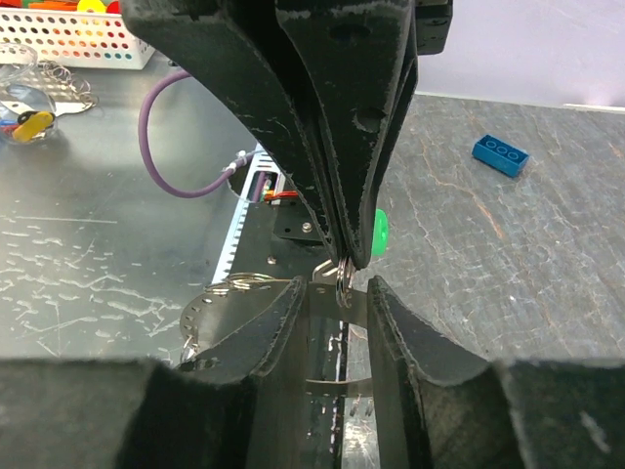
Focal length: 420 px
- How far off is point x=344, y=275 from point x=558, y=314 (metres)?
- It's about 0.331 m.
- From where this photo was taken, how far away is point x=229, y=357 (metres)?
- Roughly 0.079 m from the viewpoint.
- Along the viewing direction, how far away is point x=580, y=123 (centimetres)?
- Roughly 60.9 cm from the viewpoint.
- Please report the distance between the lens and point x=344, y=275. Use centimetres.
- About 15.7 cm from the camera.
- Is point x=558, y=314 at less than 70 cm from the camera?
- yes
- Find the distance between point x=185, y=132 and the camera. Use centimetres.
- Roughly 56.8 cm.
